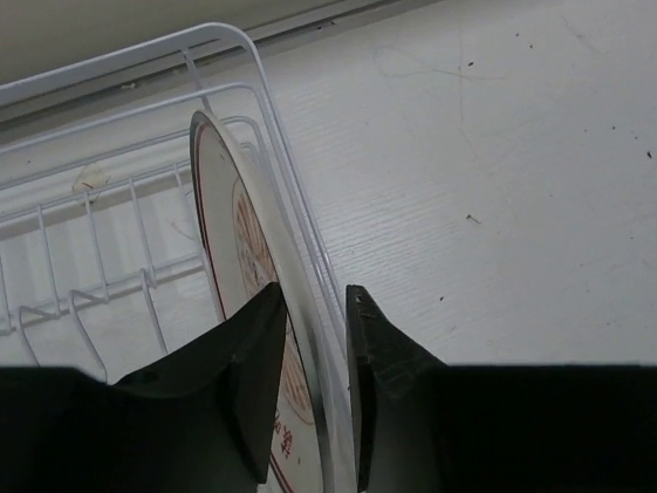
What depth does the camera see the surface at (487, 121) at in centimeters? Number only.
33
How far away does the surface at (56, 341) sit from the point where this was shot in centimeters? Number only.
29
Is it more than 20 centimetres from the camera to the surface at (57, 287)?
yes
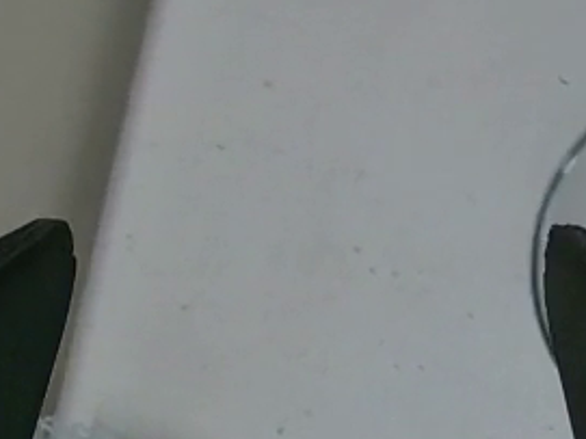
What depth does the camera see the surface at (321, 182) at in centimeters? Number only.
66
How far away does the surface at (582, 55) sit from the point where this was shot in centimeters? Number only.
51
Is it more than 100 centimetres from the camera to the surface at (197, 210)?
no
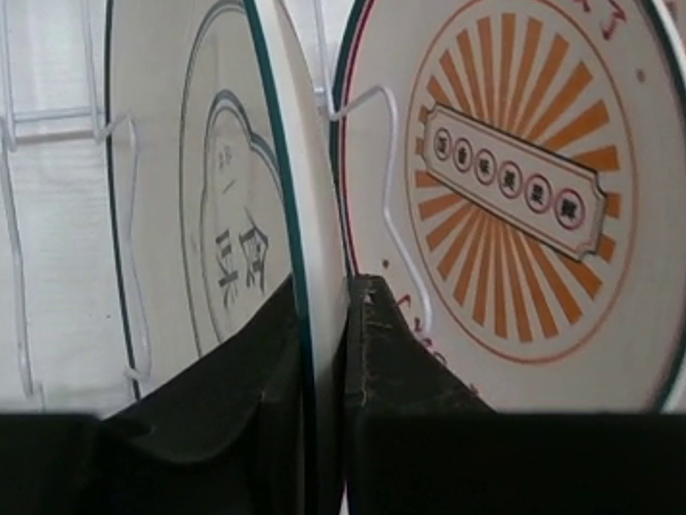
What depth does the camera see the surface at (623, 369) at in centimeters? Number only.
19
How far away does the surface at (382, 402) sit from the point where this was shot in centimeters? Number only.
8
Is it more than 20 centimetres from the camera to the surface at (72, 147)?
yes
